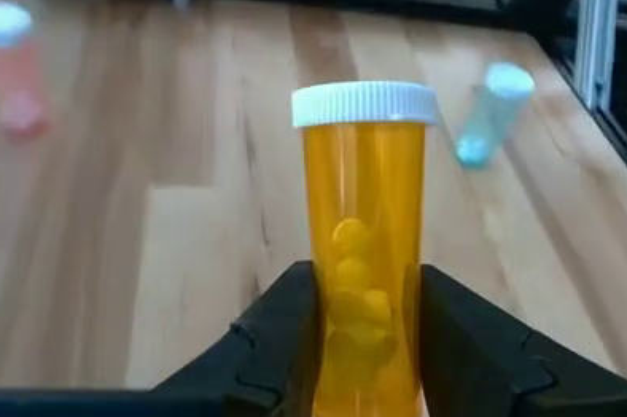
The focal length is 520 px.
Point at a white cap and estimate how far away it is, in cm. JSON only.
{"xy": [362, 104], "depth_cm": 8.6}
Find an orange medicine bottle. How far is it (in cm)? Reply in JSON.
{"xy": [362, 242], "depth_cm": 8.9}
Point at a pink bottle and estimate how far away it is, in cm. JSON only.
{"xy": [7, 61], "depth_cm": 23.5}
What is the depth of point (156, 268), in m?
0.23
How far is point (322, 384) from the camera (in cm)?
9.3
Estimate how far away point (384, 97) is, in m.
0.09
